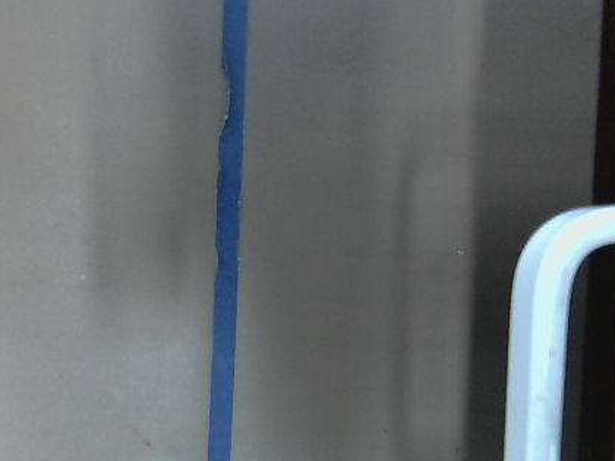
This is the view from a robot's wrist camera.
depth reading for the spot at (x=541, y=177) (inches) = 12.1
depth reading for the spot at (x=196, y=173) (inches) = 11.4
distance between the spot at (x=261, y=433) and the spot at (x=450, y=335) (inches) = 3.7
the spot at (x=485, y=78) z-depth (inches) = 11.9
the spot at (x=142, y=223) z distance from camera (inches) = 11.3
3D dist the spot at (x=541, y=177) to the spot at (x=142, y=223) (inches) = 6.9
